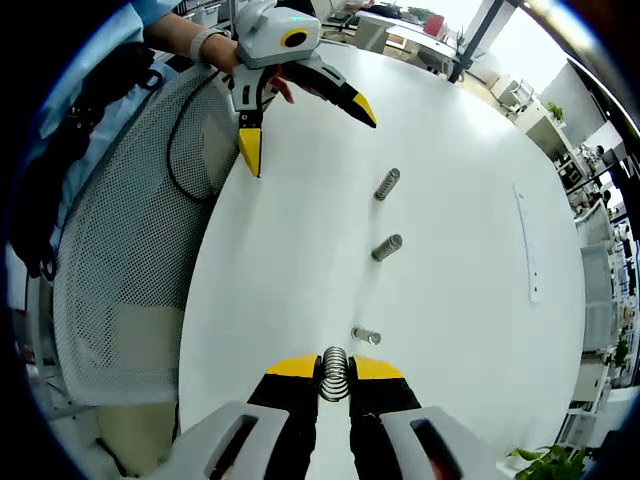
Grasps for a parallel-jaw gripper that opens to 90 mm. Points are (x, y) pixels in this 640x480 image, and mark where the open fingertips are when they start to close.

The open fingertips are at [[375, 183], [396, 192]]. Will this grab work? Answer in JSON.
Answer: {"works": true}

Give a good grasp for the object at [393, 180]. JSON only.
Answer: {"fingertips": [[368, 179], [404, 191]]}

